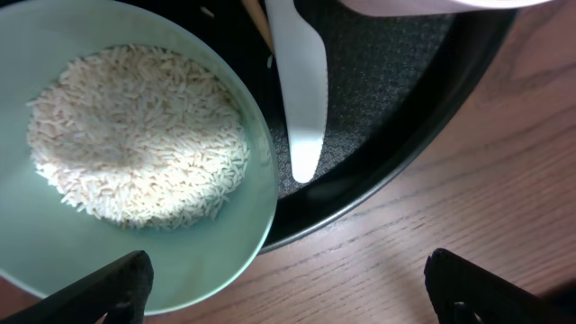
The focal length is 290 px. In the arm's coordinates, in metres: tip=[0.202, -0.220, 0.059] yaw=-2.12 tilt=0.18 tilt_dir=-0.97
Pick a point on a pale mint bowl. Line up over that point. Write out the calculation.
Pale mint bowl: at (58, 244)
Going straight down, the gripper lands at: (279, 189)
Error right in the picture ≈ -0.098 m
Error up in the picture ≈ -0.013 m
Picture right, in the arm's axes = (cos(yaw), sin(yaw)) = (cos(-2.12), sin(-2.12)) = (-0.522, -0.853)
Picture up, in the arm's axes = (-sin(yaw), cos(yaw)) = (0.853, -0.522)
Move = error right × picture right + error up × picture up = -0.098 × (-0.522, -0.853) + (-0.013) × (0.853, -0.522) = (0.040, 0.090) m
Target = tip + move = (0.202, -0.220) + (0.040, 0.090) = (0.242, -0.130) m
Length of the move = √(0.040² + 0.090²) = 0.098 m
Lined up already (within 0.02 m)? 0.098 ≥ 0.02, so no
